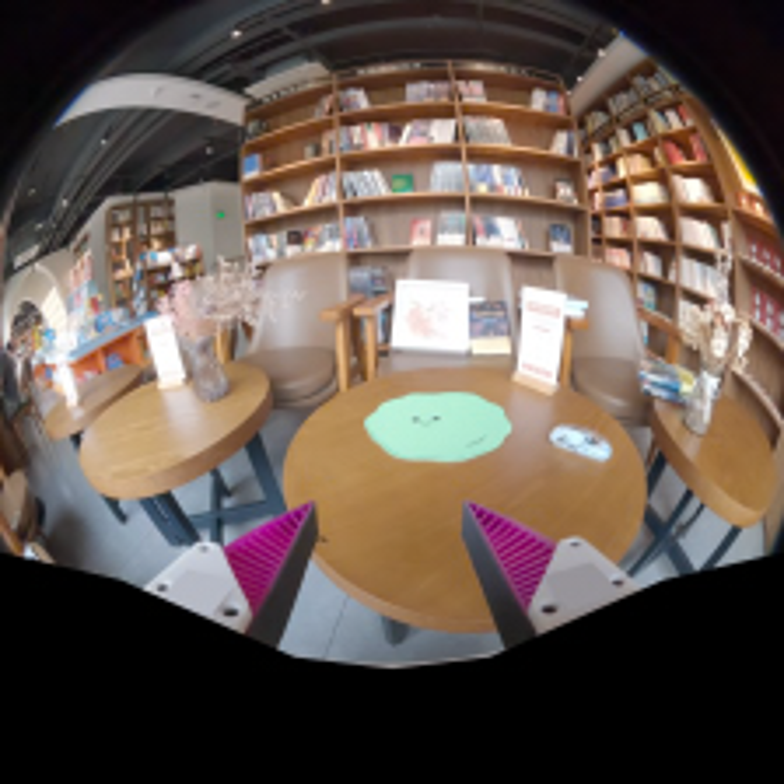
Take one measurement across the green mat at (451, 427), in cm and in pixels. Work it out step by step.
Physical span ~ 25.0 cm
Edges: (365, 427), (509, 427)
Span in pixels = 509 - 365 = 144 px
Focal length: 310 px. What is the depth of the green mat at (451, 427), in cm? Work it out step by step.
Depth = focal length * physical span / span in pixels = 310 * 25.0 / 144 = 53.8 cm
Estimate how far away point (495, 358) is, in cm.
107.0
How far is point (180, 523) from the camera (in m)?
0.509
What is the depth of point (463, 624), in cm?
22.0
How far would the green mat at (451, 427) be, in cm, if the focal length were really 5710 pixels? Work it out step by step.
Depth = focal length * physical span / span in pixels = 5710 * 25.0 / 144 = 991.3 cm
